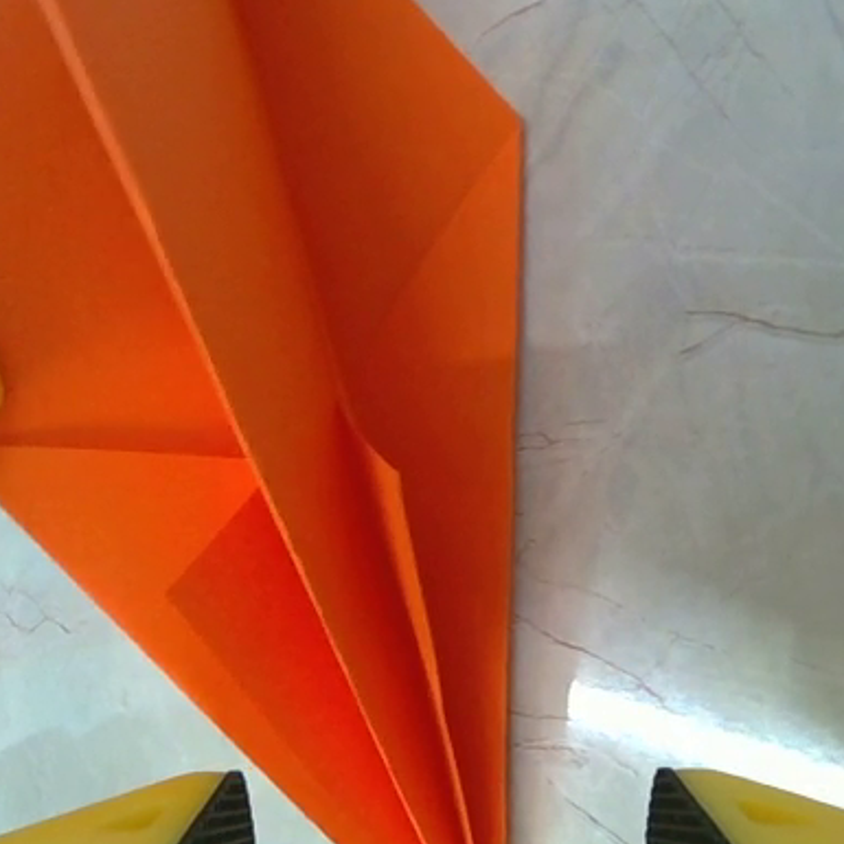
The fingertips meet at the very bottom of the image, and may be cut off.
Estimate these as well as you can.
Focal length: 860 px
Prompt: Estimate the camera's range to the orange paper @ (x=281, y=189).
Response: 0.140 metres

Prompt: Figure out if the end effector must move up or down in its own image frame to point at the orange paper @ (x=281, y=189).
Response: Up

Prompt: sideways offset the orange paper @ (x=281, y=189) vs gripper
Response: 0.027 metres to the left

